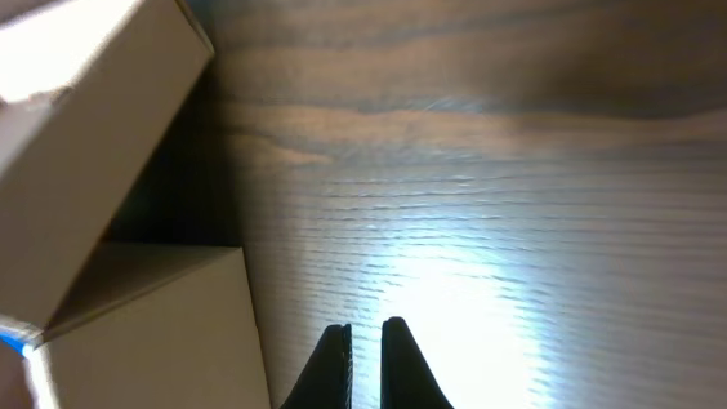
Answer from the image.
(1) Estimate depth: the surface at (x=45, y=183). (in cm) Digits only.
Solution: 13
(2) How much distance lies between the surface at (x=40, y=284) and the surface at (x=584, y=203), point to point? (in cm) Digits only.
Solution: 18
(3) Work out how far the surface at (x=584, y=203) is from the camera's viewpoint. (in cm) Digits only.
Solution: 14
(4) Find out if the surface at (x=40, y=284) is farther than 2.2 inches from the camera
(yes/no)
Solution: yes
